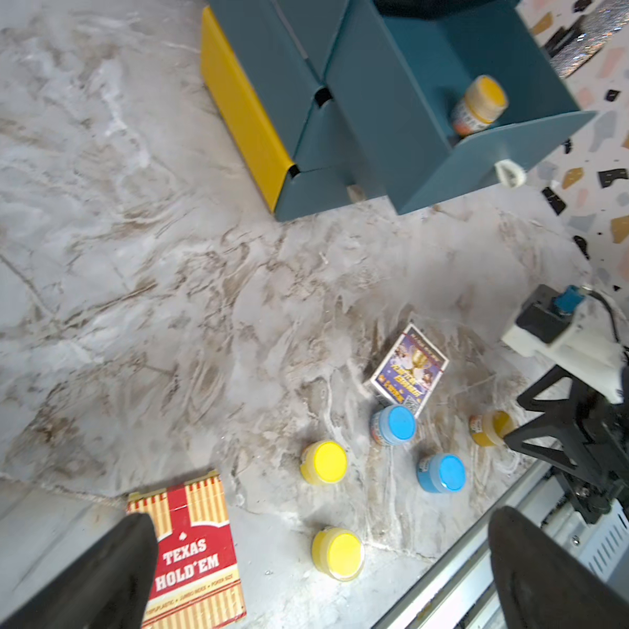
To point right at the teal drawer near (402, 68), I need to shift 1.9 inches right and 4.8 inches up.
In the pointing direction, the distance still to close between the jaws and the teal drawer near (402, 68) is 7.5 inches.
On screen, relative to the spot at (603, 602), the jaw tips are higher.
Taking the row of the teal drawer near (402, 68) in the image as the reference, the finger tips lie below it.
